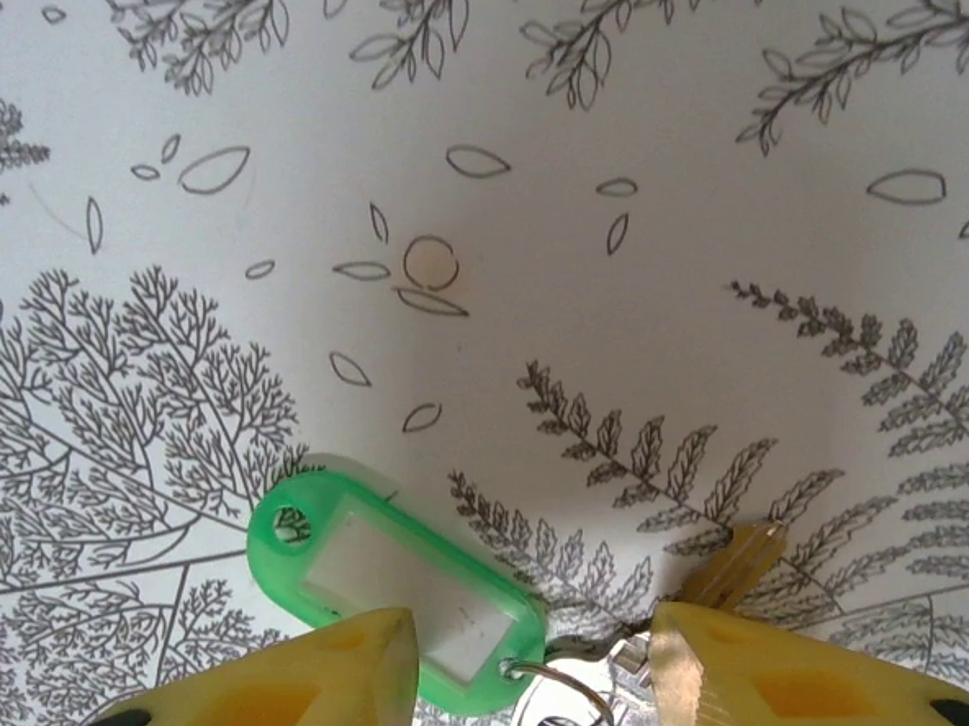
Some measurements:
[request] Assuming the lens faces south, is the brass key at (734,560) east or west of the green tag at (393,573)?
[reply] West
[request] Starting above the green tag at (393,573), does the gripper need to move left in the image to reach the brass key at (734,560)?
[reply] No
